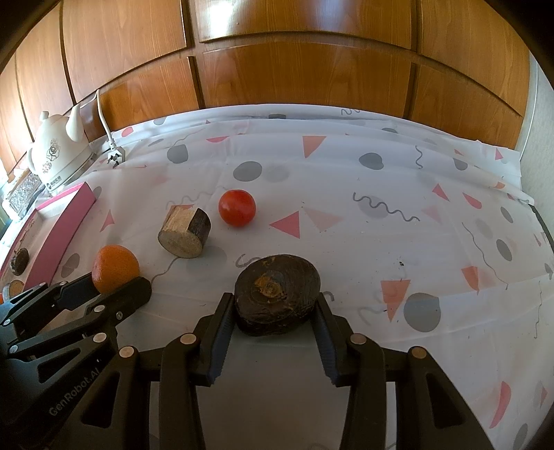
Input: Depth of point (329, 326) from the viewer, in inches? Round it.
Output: From the viewpoint of this photo, point (329, 326) is 3 in away.
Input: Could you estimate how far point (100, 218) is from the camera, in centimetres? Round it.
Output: Point (100, 218) sits 18 cm from the camera.
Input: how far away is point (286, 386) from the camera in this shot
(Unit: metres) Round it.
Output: The camera sees point (286, 386) at a depth of 0.09 m.
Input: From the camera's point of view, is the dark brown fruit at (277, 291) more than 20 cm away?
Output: no
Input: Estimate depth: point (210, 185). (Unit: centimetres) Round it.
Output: Point (210, 185) lies at roughly 21 cm from the camera.
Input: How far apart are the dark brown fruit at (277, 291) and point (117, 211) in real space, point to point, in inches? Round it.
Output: The 3D distance between the dark brown fruit at (277, 291) and point (117, 211) comes to 8 in.
